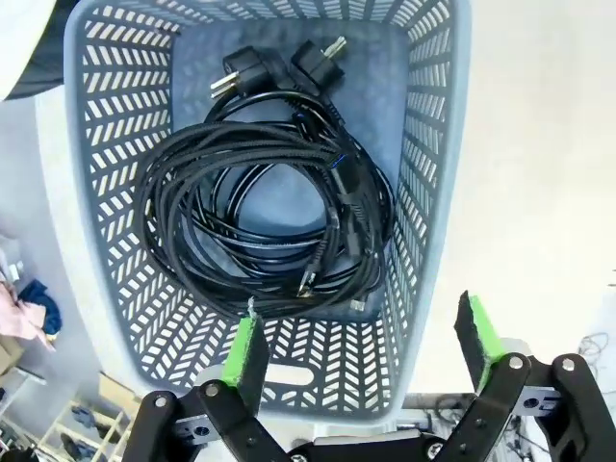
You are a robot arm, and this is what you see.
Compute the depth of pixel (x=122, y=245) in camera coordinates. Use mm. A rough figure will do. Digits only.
242
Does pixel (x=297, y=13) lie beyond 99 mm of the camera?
Yes.
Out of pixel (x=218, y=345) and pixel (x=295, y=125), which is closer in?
pixel (x=295, y=125)
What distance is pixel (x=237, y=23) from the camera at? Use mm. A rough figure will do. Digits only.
246
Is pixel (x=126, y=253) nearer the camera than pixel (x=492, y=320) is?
Yes.
